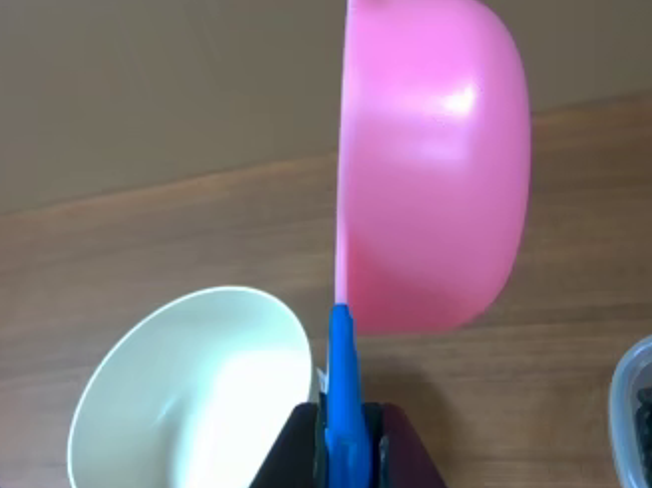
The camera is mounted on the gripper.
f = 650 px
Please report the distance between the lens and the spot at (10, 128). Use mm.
729 millimetres.

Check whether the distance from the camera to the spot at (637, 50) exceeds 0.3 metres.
Yes.

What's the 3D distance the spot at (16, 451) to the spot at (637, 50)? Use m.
0.640 metres.

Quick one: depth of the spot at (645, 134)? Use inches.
21.2 inches.

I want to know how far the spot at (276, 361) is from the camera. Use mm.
471 millimetres.

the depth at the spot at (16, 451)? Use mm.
580 millimetres.

